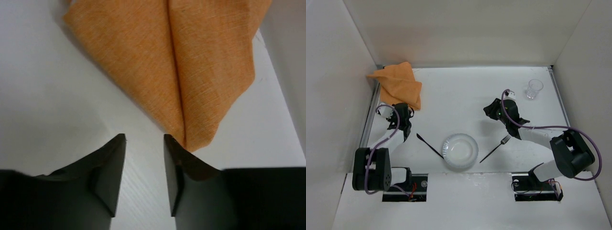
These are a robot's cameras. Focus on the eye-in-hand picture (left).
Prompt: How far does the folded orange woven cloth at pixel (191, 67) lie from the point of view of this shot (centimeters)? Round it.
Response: about 23 cm

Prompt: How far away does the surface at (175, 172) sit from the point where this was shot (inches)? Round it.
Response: about 3 in

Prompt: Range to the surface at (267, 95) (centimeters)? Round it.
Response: about 40 cm

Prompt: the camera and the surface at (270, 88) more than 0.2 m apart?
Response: yes

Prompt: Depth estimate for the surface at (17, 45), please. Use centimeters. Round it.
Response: about 17 cm

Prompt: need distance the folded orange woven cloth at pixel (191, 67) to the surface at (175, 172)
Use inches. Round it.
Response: about 7 in

